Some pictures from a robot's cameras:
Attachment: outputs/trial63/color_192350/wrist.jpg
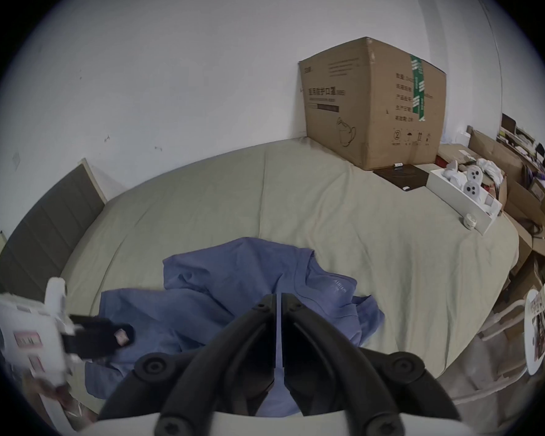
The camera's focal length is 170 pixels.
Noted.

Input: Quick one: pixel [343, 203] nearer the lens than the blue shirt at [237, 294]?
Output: Nope
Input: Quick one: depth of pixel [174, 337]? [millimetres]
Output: The camera is 209 mm from pixel [174, 337].
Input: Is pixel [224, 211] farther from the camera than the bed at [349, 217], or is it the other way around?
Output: Probably pixel [224, 211].
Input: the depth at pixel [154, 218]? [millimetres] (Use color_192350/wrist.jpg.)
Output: 532 mm.
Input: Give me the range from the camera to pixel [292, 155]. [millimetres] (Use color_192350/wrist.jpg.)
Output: 772 mm, roughly.
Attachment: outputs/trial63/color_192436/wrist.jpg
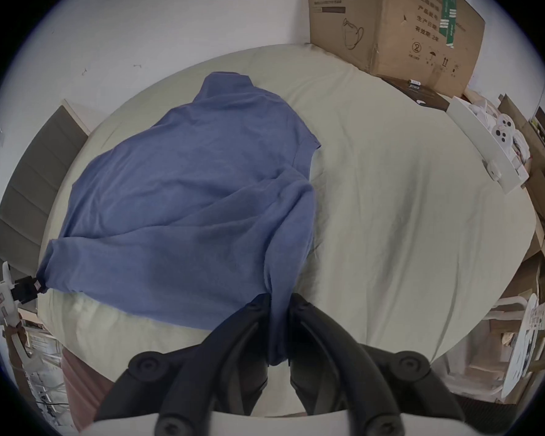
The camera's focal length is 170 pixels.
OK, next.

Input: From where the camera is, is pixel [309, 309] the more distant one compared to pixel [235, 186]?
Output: Nope
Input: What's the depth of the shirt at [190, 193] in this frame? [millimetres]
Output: Its depth is about 195 mm.
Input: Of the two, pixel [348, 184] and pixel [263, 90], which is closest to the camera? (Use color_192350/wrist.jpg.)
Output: That would be pixel [348, 184].
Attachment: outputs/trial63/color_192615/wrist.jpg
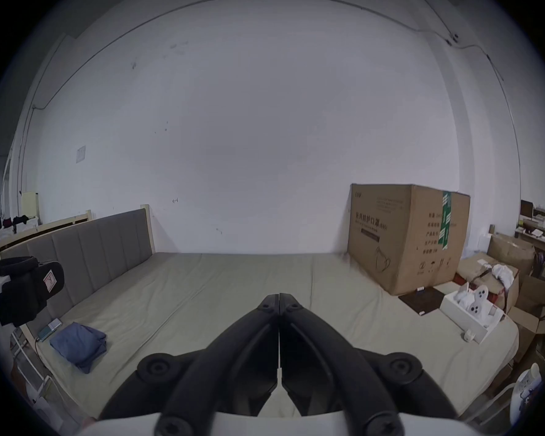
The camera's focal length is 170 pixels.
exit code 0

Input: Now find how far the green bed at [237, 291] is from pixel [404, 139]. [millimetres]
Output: Best guess: 1586 mm.
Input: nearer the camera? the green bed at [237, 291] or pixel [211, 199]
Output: The green bed at [237, 291] sits closer.
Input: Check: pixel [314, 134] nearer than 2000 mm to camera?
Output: Yep
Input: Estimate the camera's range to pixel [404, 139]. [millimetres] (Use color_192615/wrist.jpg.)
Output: 1050 mm from the camera.
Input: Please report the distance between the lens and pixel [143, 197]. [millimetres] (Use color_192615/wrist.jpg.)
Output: Roughly 1136 mm from the viewpoint.
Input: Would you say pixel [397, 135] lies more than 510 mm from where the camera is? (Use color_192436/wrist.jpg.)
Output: Nope
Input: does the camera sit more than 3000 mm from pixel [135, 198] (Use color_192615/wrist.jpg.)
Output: Nope
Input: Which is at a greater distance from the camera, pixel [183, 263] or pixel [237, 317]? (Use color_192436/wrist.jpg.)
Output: Pixel [183, 263] is the more distant one.
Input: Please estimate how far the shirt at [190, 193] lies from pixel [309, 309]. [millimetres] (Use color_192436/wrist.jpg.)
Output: Roughly 182 mm.
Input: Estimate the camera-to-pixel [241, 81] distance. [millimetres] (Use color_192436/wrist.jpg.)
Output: I'd estimate 286 mm.
